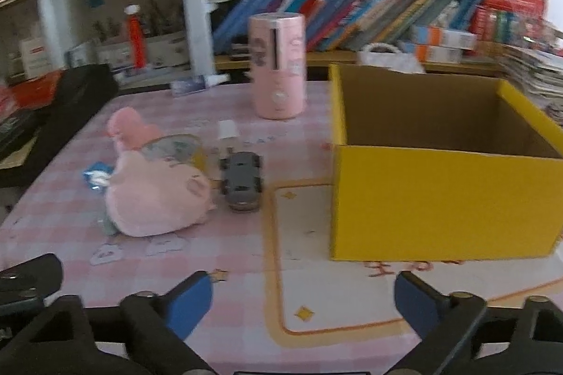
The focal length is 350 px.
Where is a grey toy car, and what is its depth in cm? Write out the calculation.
Location: (241, 168)
Opposite edges: (240, 152), (242, 211)
Apparent span = √((242 - 240)² + (211 - 152)²) = 59 px
Real span ≈ 6.3 cm
Distance from the camera = focal length · real span / apparent span = 350 · 6.3 / 59 = 37.4 cm
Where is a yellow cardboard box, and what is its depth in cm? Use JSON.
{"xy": [450, 168], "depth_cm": 24.2}
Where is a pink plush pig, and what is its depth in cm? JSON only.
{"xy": [150, 197], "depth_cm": 30.0}
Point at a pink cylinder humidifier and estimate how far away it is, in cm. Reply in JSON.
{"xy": [275, 34], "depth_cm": 46.4}
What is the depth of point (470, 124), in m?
0.433
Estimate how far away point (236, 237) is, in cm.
33.6
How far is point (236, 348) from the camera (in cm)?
24.0
